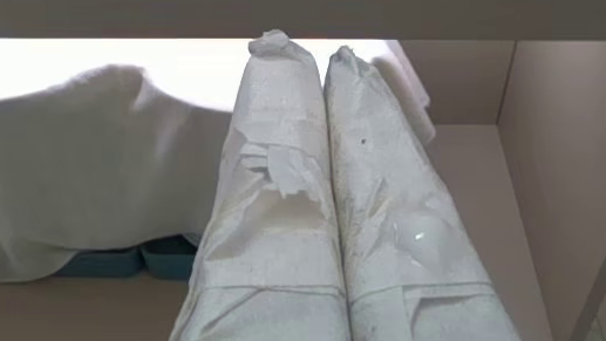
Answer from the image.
The point at (7, 120) has a depth from the camera of 69.1 cm.
Of the pair the point at (529, 176) and the point at (15, 66), the one farther out is the point at (529, 176).
The camera is separated from the point at (70, 225) by 76.5 cm.
